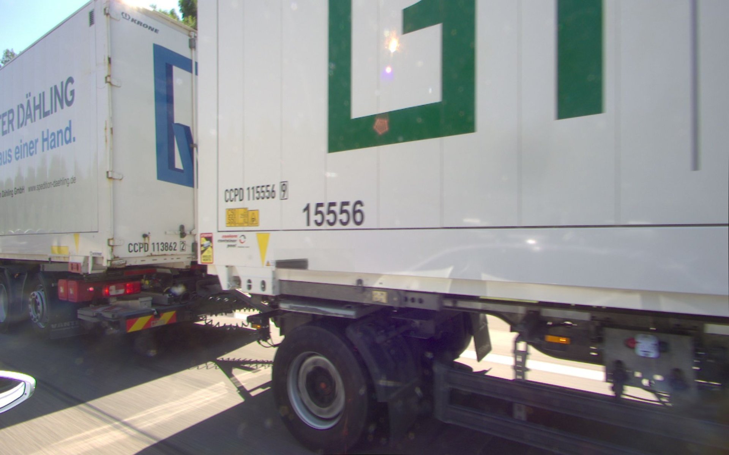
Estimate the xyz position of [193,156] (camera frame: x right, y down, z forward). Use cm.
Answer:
(-191, -83, 415)

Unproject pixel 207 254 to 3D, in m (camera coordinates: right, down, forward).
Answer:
(-1.82, 0.23, 4.32)

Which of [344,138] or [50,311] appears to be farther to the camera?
[50,311]

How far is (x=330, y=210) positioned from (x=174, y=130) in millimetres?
2523

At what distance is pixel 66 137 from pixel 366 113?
4.28m

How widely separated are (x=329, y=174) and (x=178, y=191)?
7.67 feet

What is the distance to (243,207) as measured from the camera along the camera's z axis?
4716 mm

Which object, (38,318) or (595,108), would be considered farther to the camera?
(38,318)

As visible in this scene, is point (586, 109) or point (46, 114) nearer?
point (586, 109)

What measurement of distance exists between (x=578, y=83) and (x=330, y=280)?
1.70 m

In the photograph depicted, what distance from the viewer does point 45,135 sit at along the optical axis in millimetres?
4863

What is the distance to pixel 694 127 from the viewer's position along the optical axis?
59.8 inches

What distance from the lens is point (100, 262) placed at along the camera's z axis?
410 cm

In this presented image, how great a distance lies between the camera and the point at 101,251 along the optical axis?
13.5 ft

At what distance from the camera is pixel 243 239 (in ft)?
15.5

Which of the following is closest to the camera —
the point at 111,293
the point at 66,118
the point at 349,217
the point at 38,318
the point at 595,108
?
the point at 595,108

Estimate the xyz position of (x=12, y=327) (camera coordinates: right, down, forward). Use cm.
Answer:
(-525, 134, 555)

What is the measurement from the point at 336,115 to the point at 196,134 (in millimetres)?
2464

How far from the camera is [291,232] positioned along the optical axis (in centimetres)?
264

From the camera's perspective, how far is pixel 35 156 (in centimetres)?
501

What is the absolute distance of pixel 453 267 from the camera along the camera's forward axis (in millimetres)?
2029

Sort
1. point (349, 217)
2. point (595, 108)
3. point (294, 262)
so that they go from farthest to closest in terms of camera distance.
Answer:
point (294, 262)
point (349, 217)
point (595, 108)

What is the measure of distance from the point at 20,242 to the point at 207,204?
3.28m
